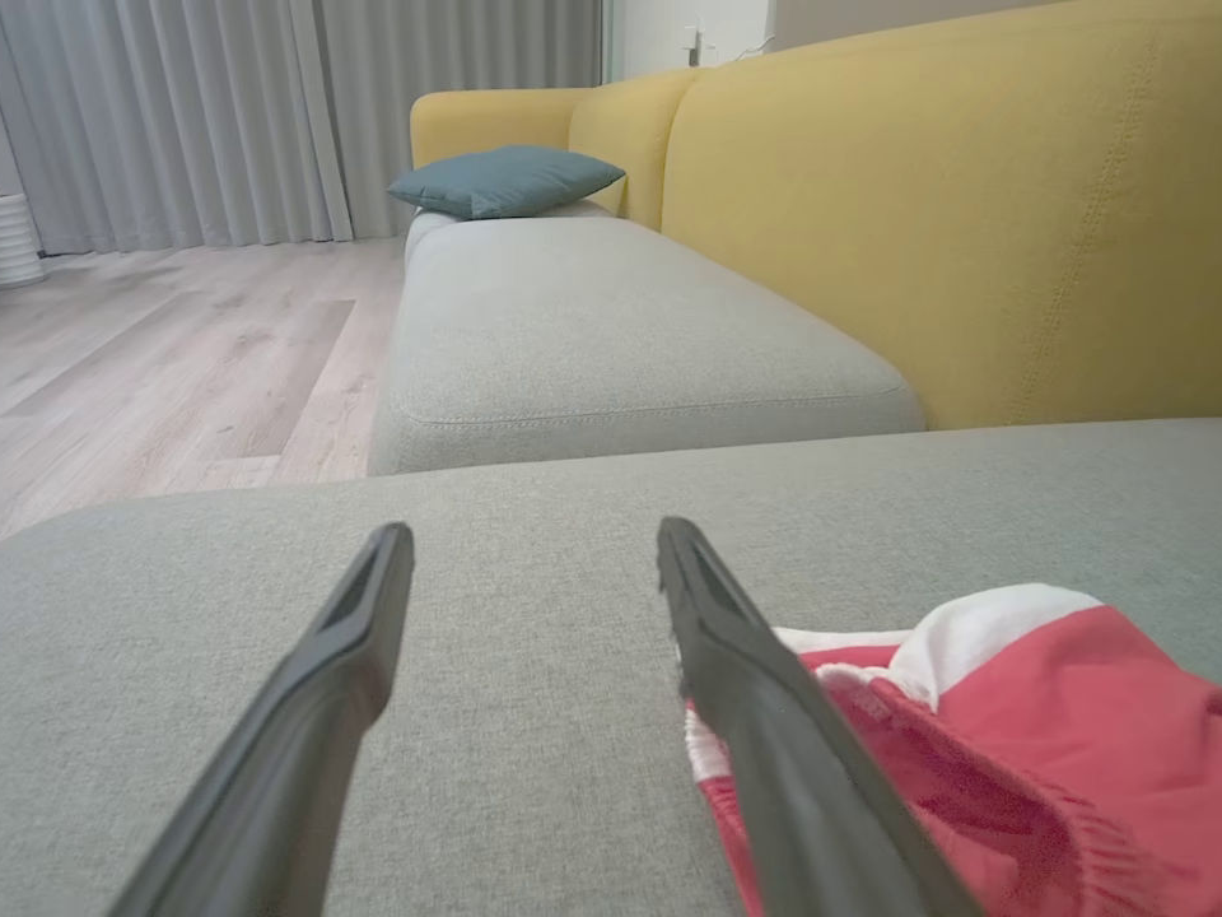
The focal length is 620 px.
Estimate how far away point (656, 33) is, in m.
2.323
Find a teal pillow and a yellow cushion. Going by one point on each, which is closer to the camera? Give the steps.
Teal pillow: pixel (512, 180), depth ≈ 154.1 cm
Yellow cushion: pixel (1032, 186), depth ≈ 52.8 cm
Compare the depths: 52.8 < 154.1
Closer: yellow cushion
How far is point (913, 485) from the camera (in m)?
0.361
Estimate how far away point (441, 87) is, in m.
3.185
